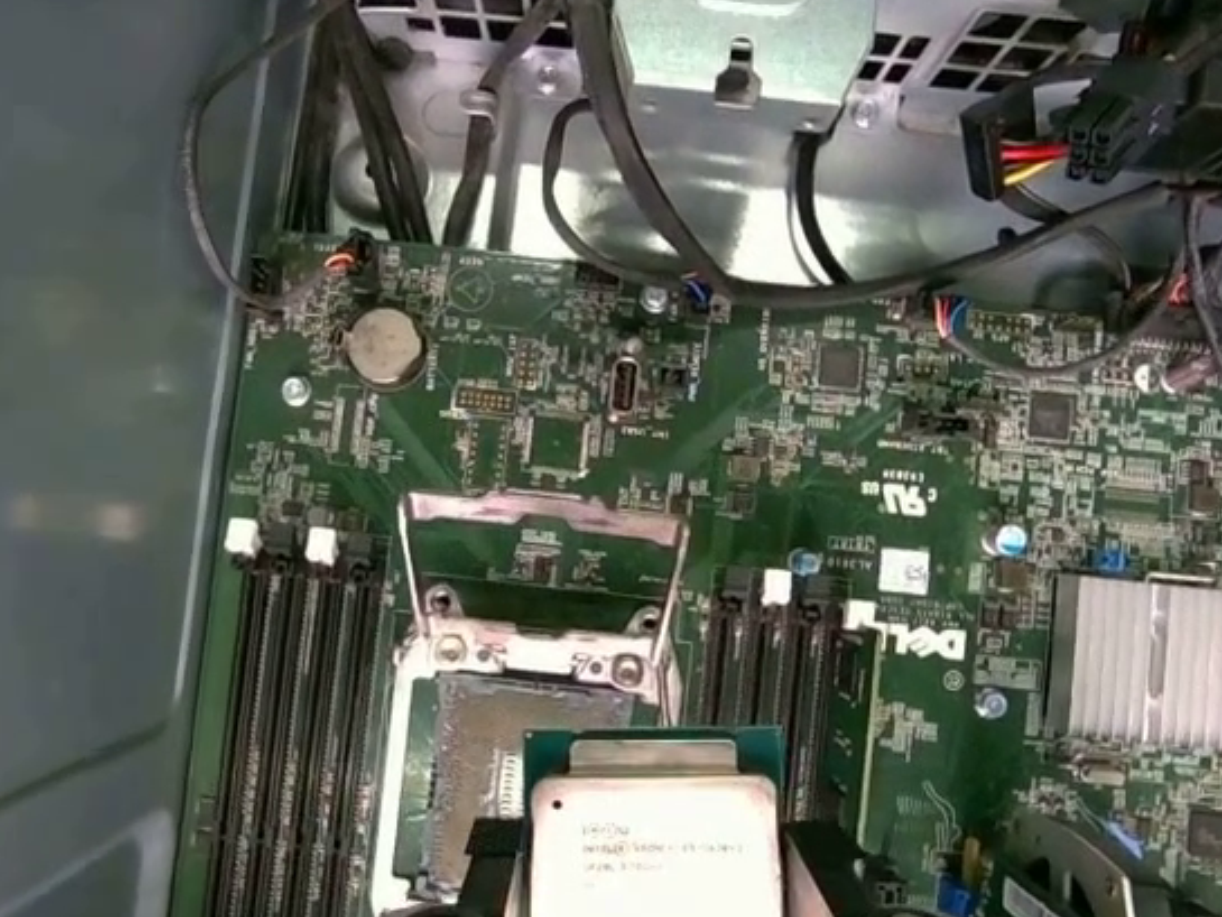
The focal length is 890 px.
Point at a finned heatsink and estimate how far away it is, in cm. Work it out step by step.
Pixel: (1149, 653)
Edges: (1140, 743), (1154, 580)
Size in pixels = sqrt((1154 - 1140)^2 + (743 - 580)^2) = 164 px
Real size ≈ 4.2 cm
Distance from the camera = focal length * real size / size in pixels = 890 * 4.2 / 164 = 22.8 cm
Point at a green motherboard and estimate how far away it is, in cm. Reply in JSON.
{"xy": [924, 492], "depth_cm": 23.9}
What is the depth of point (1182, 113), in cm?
17.1
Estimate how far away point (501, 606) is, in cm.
23.8
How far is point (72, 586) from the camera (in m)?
0.179
